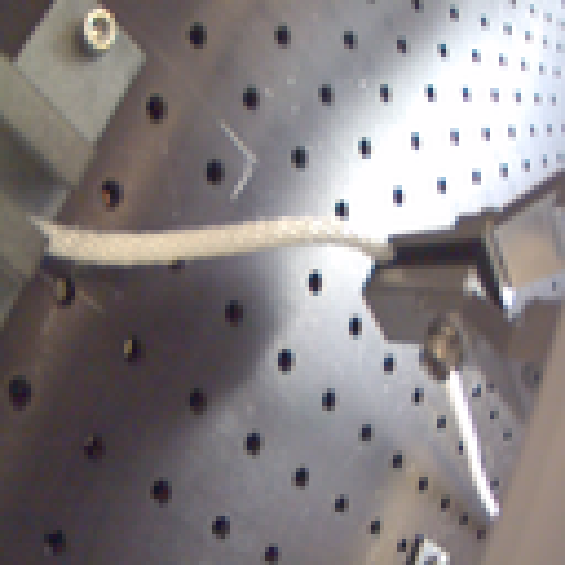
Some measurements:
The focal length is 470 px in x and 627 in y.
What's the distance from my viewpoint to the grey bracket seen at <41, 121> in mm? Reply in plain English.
It's roughly 88 millimeters from the lens.

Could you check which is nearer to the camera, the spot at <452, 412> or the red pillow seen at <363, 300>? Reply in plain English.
There isn't a red pillow in this view.

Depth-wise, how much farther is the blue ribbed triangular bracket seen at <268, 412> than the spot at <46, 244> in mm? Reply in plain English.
No blue ribbed triangular bracket in view, so I can't say.

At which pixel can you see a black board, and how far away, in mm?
<244, 421>, 152 millimeters

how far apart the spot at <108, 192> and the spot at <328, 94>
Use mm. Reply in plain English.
It's about 90 millimeters.

